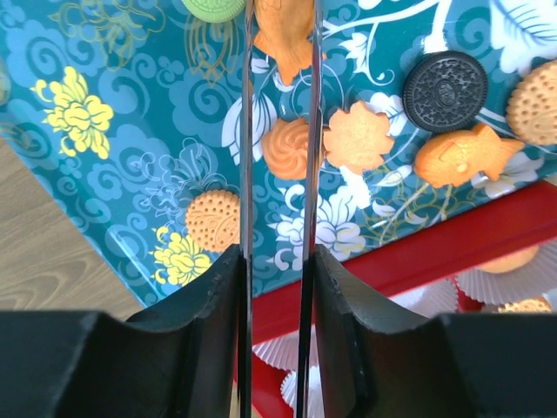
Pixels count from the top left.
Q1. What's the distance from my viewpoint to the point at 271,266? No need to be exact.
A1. 27cm

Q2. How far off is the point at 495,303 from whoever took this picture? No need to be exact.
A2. 23cm

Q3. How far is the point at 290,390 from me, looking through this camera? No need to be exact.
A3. 29cm

